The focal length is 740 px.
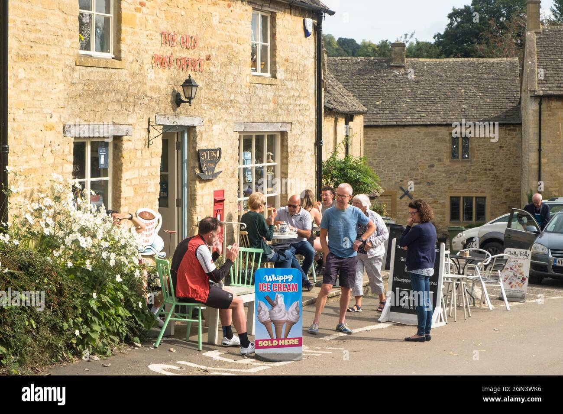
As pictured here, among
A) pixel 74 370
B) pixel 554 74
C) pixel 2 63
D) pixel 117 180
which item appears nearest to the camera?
pixel 74 370

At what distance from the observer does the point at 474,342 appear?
9086 mm

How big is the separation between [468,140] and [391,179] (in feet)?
12.7

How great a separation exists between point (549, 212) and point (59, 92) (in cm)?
1219

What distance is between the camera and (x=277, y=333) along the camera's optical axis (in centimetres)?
795

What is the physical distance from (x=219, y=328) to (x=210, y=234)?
1.76 metres

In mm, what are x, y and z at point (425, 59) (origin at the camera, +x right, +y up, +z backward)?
(7212, 7363, -36719)

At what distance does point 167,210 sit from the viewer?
1223 centimetres

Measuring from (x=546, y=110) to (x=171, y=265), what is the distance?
70.6 feet

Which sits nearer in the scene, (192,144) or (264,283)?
(264,283)

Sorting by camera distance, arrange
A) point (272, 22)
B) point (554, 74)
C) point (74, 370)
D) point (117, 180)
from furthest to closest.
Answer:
point (554, 74)
point (272, 22)
point (117, 180)
point (74, 370)

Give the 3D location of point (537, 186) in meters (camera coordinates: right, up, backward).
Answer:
(9.41, 0.76, -27.00)

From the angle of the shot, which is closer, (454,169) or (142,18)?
(142,18)

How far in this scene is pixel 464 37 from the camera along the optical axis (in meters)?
50.8

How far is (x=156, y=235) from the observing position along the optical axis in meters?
10.8

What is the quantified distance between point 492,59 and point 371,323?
93.9ft

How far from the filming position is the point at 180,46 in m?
11.6

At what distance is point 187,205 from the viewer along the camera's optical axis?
1218cm

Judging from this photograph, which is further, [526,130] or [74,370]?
[526,130]

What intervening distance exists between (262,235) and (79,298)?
3599 mm

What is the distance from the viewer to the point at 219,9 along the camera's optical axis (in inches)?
491

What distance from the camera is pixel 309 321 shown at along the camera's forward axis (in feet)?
33.0

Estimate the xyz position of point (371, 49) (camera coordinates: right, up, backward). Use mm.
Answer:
(7874, 13832, -64438)
